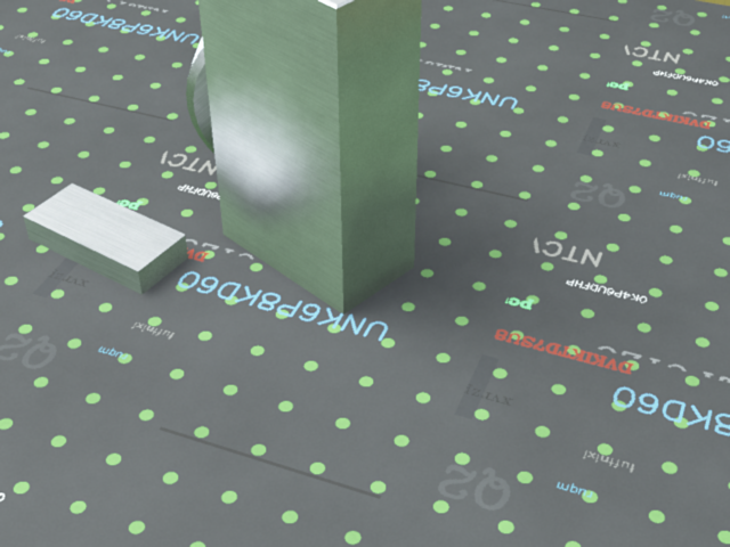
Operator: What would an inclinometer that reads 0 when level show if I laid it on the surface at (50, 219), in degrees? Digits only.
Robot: 0
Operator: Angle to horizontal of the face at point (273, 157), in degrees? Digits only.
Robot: 90
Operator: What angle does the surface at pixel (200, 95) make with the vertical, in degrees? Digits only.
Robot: 0
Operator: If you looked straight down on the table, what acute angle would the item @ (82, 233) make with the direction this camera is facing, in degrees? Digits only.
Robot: 56
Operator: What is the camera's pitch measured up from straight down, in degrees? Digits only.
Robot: 50
